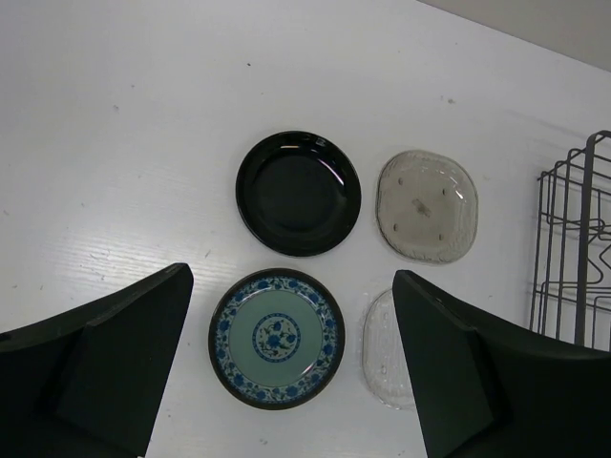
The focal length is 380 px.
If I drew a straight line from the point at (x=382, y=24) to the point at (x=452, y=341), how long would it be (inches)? 21.4
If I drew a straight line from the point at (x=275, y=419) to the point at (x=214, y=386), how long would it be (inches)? 3.0
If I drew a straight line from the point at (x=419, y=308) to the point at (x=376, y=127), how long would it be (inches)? 16.4
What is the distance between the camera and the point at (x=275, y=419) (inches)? 16.0
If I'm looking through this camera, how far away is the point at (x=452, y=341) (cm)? 8.9
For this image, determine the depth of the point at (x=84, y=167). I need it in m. 0.401
